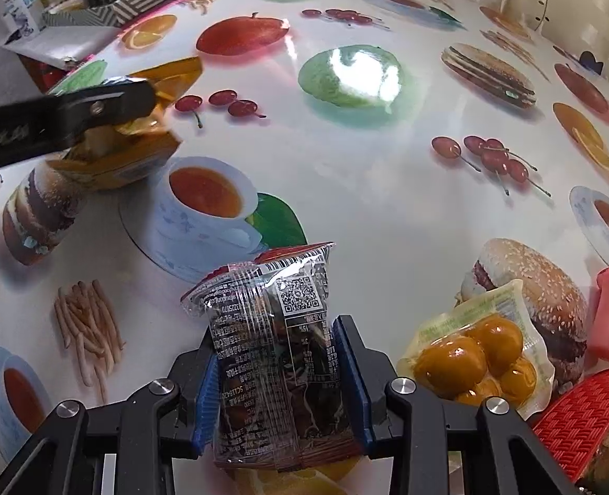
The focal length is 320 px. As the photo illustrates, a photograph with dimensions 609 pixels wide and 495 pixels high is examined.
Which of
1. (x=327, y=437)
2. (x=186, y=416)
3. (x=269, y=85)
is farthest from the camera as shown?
(x=269, y=85)

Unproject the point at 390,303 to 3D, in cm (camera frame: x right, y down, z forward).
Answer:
(3.8, 2.5, 13.9)

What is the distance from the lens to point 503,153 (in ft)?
0.58

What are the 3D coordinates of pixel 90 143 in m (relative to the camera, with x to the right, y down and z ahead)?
(-0.104, -0.051, 0.127)

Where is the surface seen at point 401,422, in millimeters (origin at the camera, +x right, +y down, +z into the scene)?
(25, 44, 71)

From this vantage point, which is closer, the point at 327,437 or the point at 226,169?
the point at 327,437

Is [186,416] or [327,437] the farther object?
[327,437]

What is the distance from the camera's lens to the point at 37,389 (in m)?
0.12

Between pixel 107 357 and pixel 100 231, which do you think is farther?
pixel 100 231

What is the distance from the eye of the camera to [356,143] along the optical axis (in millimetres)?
178

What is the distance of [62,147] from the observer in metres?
0.08

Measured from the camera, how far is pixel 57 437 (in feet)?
0.16

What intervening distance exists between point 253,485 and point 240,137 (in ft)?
0.60

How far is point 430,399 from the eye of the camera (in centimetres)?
7.3

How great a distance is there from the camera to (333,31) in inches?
9.46

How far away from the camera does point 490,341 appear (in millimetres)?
112

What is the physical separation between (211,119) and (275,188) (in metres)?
0.07

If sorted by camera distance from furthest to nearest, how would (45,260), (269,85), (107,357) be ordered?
(269,85) > (45,260) > (107,357)

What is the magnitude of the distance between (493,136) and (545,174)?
45 mm

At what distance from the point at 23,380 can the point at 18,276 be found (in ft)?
0.23

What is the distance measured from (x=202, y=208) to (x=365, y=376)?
4.65 inches

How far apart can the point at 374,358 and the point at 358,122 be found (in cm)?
14.4

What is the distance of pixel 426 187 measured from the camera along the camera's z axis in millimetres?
165
